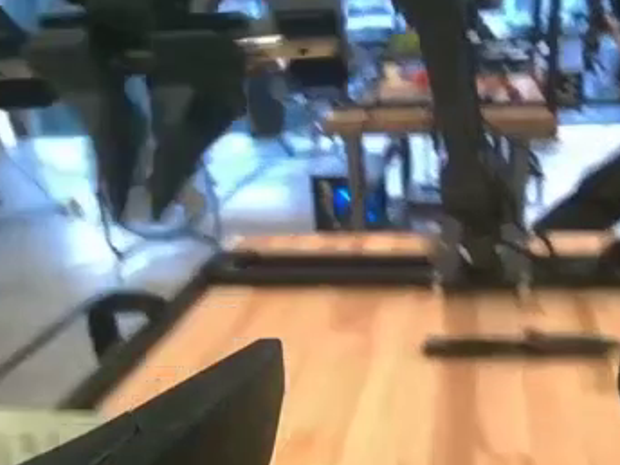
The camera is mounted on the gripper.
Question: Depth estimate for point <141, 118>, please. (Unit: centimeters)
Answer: 25.8 cm.

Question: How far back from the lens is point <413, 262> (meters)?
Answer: 0.787 m.

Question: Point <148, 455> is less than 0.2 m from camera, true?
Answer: Yes.

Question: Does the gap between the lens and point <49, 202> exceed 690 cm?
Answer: No.

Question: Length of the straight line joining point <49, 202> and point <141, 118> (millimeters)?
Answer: 4734 mm.

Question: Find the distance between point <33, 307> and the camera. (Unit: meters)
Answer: 3.082 m.

